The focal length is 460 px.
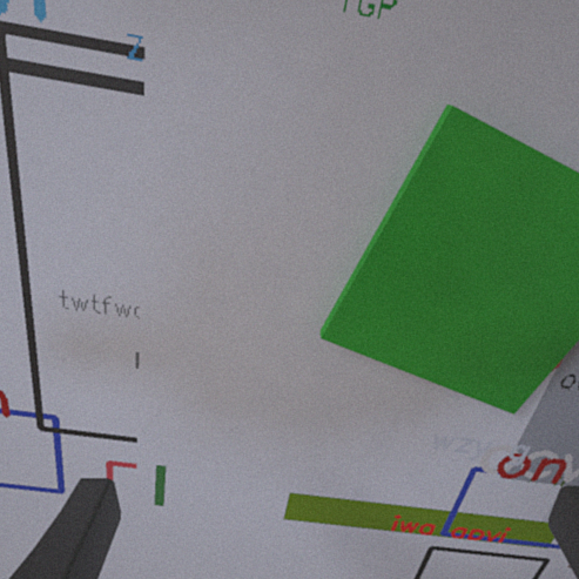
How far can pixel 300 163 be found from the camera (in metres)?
0.12

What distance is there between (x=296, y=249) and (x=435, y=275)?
40 millimetres

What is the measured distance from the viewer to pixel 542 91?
4.40 inches

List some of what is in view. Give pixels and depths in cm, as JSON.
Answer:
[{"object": "tile", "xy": [482, 266], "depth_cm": 12.7}]

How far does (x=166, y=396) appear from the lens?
15.2 cm

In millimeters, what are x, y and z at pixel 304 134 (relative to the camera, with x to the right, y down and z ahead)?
(4, -39, 116)

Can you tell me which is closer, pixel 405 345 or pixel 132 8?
pixel 132 8

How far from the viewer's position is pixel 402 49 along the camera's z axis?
108 millimetres

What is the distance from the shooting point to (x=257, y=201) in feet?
0.41

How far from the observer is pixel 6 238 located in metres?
0.13

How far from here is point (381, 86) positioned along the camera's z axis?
0.365ft

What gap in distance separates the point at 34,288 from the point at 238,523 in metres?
0.12

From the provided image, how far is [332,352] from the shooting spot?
14.5cm

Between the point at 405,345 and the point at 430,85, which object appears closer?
the point at 430,85

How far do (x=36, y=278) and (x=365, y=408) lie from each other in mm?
111

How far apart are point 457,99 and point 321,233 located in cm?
4.7

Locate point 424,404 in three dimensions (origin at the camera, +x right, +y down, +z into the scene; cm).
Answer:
(4.6, 3.9, 15.4)
